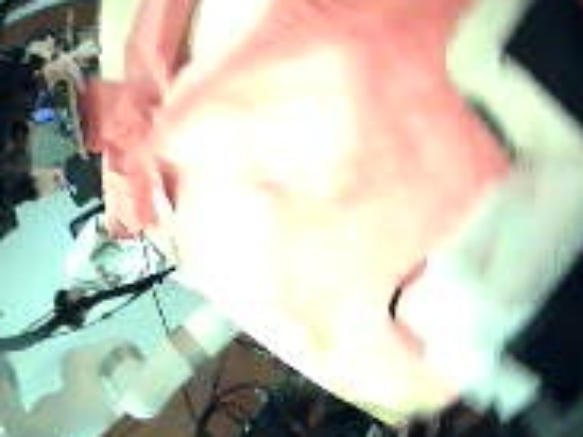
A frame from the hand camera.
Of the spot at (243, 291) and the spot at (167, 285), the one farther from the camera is the spot at (167, 285).
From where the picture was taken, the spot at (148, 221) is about 36 cm away.
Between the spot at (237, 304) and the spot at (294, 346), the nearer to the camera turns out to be the spot at (294, 346).
